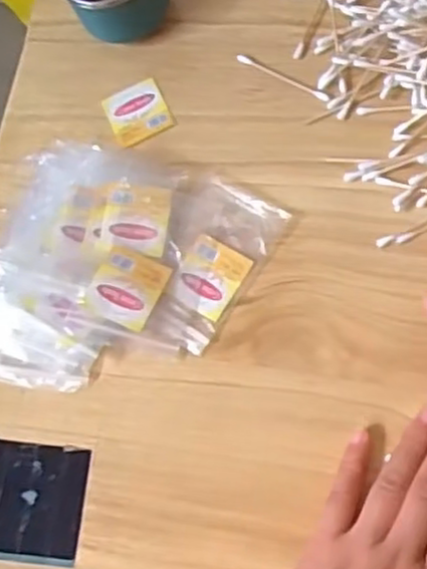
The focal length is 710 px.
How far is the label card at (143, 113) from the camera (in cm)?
47.1
